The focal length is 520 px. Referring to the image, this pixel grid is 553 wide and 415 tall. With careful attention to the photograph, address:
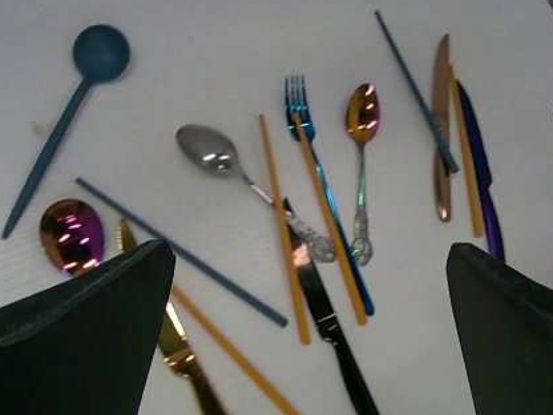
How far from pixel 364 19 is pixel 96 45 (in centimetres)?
26.0

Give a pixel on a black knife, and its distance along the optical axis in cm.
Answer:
(340, 358), 40.4 cm

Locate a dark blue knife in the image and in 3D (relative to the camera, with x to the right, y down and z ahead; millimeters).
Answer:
[477,172], at (201, -35, 500)

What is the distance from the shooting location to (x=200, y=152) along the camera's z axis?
0.41m

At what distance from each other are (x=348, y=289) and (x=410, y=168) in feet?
0.44

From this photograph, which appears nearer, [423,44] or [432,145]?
[432,145]

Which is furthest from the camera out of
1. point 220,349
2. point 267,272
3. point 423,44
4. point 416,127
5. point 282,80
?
point 423,44

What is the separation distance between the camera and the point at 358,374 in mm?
404

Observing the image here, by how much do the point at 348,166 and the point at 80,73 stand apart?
0.754 feet

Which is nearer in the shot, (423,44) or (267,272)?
(267,272)

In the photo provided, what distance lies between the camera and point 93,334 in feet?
0.35

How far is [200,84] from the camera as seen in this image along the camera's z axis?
0.44 meters

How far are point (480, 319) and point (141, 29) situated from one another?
39.7 cm

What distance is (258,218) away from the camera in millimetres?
420

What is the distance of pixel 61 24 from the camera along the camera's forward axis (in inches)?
16.43

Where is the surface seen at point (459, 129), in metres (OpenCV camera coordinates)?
(0.186, -0.079, 0.510)

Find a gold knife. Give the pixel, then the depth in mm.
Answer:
(194, 378), 371 mm

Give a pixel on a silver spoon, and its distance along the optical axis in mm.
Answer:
(208, 148), 411 mm

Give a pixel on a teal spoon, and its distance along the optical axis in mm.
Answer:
(95, 55), 401 mm

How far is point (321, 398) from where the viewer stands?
0.39 meters

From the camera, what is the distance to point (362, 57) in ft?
1.64

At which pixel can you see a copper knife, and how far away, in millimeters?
[440, 119], 505 millimeters

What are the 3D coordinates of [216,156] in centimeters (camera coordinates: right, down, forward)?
(-4.6, -4.0, 41.1)
